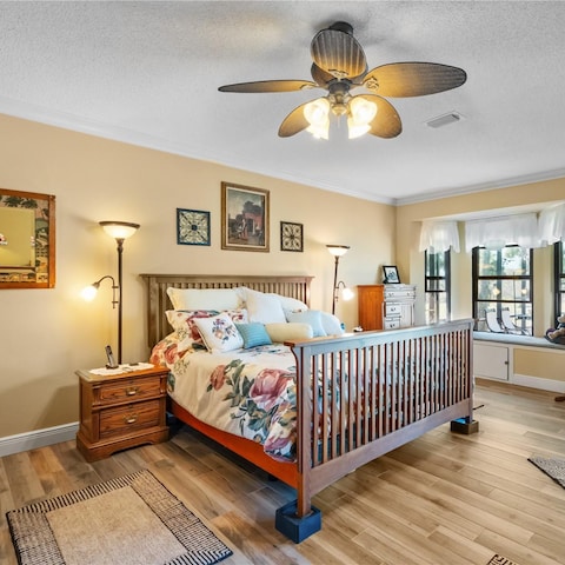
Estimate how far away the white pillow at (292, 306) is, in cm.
410.2
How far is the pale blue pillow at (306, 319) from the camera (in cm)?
372.5
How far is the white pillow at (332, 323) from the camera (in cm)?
386.4
